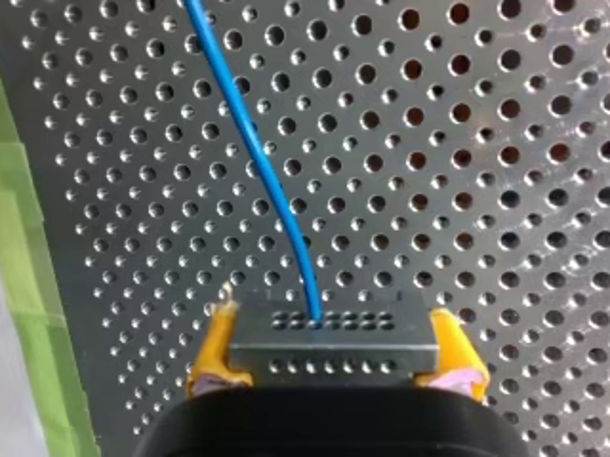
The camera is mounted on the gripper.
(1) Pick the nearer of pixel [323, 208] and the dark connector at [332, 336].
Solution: the dark connector at [332, 336]
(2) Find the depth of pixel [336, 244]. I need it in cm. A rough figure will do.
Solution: approx. 29 cm
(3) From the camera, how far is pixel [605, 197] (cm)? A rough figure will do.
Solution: approx. 25 cm
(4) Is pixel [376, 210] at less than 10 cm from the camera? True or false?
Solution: false
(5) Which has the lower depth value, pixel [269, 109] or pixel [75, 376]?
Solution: pixel [269, 109]
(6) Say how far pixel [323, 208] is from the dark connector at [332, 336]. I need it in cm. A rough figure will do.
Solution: approx. 18 cm
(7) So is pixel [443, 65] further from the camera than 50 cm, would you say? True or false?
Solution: false
